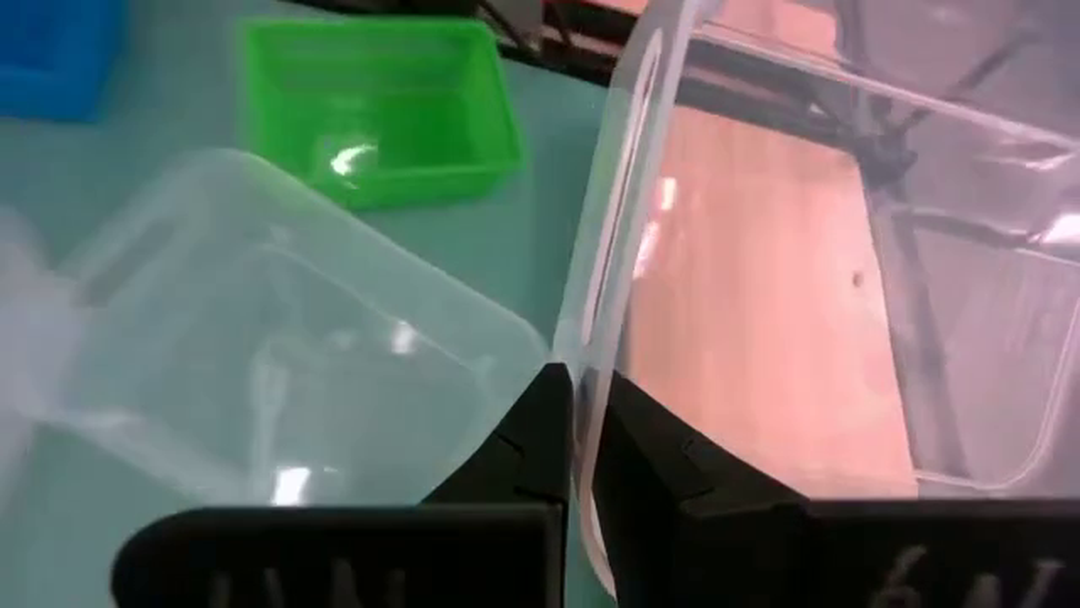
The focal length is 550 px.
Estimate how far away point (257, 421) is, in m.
0.29
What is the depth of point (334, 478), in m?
0.29
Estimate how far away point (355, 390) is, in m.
0.31
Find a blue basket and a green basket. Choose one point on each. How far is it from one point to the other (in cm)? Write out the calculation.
Blue basket: pixel (61, 34), depth ≈ 30.0 cm
Green basket: pixel (380, 115), depth ≈ 37.1 cm
Gap in the image plane ≈ 15.6 cm
Depth gap = 37.1 - 30.0 = 7.1 cm
Straight-line distance = sqrt(gap in the image plane^2 + depth gap^2) = sqrt(15.6^2 + 7.1^2) = 17.1 cm
